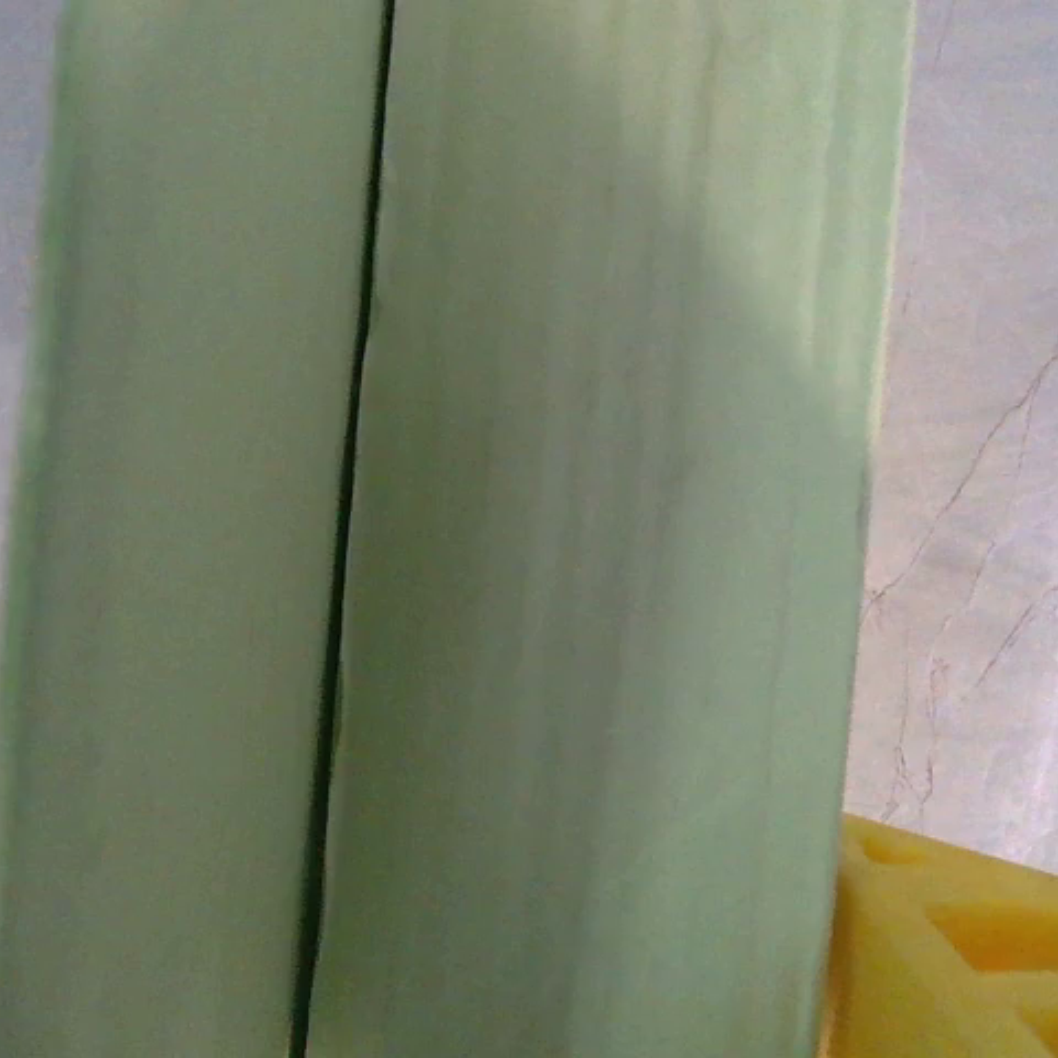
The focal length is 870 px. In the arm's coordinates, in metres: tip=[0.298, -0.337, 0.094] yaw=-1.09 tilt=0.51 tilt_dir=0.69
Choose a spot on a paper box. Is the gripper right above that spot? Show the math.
Paper box: pixel (587, 552)
Spot straight below the gripper: (559, 859)
Gap right in the picture ≈ 0.005 m
Gap up in the picture ≈ 0.032 m
Picture right, in the arm's axes = (cos(yaw), sin(yaw)) = (cos(-1.09), sin(-1.09)) = (0.462, -0.887)
Picture up, in the arm's axes = (-sin(yaw), cos(yaw)) = (0.887, 0.462)
Move = gap right · picture right + gap up · picture up = 0.005 · (0.462, -0.887) + 0.032 · (0.887, 0.462) = (0.031, 0.010) m
New position = tip + move = (0.298, -0.337) + (0.031, 0.010) = (0.329, -0.327) m
Length of the move = √(0.031² + 0.010²) = 0.033 m
Lined up (within 0.02 m)? 0.033 ≥ 0.02, so no
